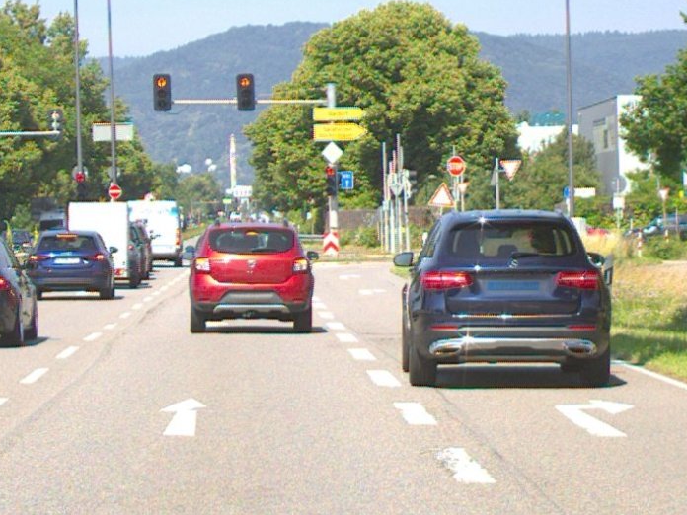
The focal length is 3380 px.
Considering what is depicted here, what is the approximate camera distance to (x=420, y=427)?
25119 millimetres

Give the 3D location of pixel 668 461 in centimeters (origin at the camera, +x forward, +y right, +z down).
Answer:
(2140, 205, 128)

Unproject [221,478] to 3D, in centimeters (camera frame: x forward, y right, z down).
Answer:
(2000, -72, 130)

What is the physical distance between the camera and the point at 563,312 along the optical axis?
3019cm

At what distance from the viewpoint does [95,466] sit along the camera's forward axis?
20.7m

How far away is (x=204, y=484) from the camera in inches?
766

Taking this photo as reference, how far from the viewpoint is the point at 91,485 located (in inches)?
766

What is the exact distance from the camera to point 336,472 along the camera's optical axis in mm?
20358

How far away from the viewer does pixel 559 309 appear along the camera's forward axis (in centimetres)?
3024

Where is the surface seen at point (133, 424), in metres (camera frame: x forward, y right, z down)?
(25.28, -1.57, 1.25)

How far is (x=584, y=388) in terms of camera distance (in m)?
30.4

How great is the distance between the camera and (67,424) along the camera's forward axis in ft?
82.8
